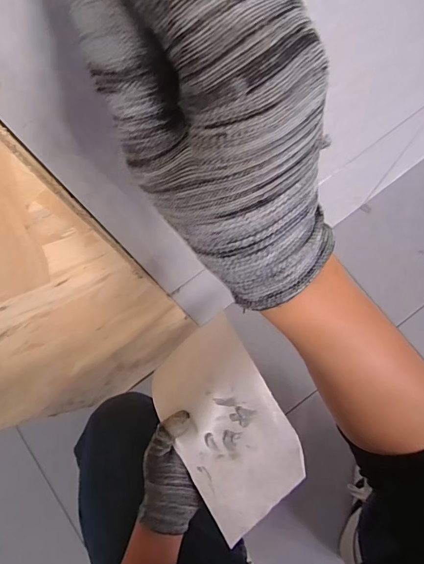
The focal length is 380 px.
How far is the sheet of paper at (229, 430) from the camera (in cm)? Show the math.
Edge pixels: (177, 348), (274, 507)
Physical size ≈ 20.9 cm
Apparent size = sqrt((274 - 177)^2 + (507 - 348)^2) = 186 px
Depth = focal length * physical size / apparent size = 380 * 20.9 / 186 = 42.7 cm
